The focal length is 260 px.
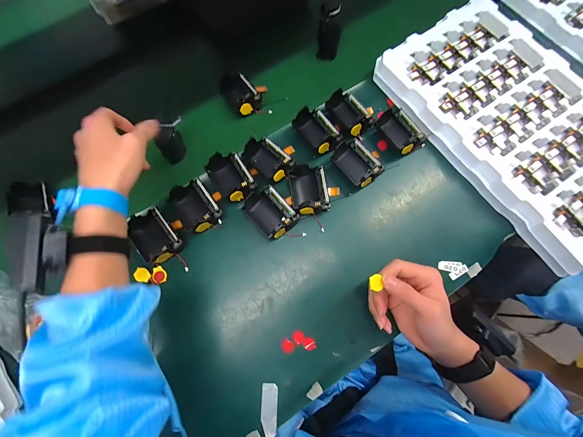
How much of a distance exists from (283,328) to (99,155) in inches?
11.93

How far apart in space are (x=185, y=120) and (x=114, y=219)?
0.813 ft

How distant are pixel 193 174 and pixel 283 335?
0.306 metres

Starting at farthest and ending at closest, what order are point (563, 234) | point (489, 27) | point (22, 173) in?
point (22, 173), point (489, 27), point (563, 234)

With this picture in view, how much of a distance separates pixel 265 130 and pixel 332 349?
364mm

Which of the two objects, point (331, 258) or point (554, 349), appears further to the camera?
point (554, 349)

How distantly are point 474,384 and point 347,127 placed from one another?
0.386 m

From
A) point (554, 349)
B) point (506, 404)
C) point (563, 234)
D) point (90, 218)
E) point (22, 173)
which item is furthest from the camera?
point (554, 349)

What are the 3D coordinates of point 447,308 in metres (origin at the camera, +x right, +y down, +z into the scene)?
(0.185, 0.107, 0.313)

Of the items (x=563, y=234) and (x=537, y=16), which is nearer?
(x=563, y=234)

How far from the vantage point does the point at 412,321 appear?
1.062ft

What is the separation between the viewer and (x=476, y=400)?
33.6cm

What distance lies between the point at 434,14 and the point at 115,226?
0.600m

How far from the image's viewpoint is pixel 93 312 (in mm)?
227

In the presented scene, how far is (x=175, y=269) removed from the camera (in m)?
0.387

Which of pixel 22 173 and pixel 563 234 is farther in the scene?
pixel 22 173

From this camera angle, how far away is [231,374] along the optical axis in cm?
35.8

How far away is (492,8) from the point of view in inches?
17.95

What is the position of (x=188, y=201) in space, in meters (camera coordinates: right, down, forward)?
(-0.155, -0.026, 0.395)

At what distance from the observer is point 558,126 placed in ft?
1.296

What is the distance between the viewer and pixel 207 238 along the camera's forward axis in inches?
15.66

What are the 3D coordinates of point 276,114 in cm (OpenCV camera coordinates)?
(-2.7, -18.5, 46.8)

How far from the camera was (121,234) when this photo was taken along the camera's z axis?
281 millimetres
